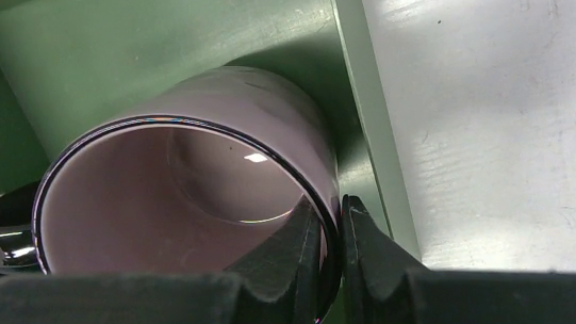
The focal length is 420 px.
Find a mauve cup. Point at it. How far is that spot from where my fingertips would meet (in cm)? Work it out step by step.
Where the fingertips would meet: pixel (330, 202), depth: about 14.9 cm
Mauve cup: pixel (181, 183), depth: about 17.8 cm
Ahead = object depth - fingertip depth = 17.8 - 14.9 = 2.9 cm
Right of the fingertips: about -6.4 cm
Down from the fingertips: about -0.4 cm
Total distance = sqrt(ahead^2 + right^2 + down^2) = sqrt(2.9^2 + (-6.4)^2 + (-0.4)^2) = 7.0 cm
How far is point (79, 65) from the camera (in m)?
0.206
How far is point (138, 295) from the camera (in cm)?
3.2
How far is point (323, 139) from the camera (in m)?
0.159
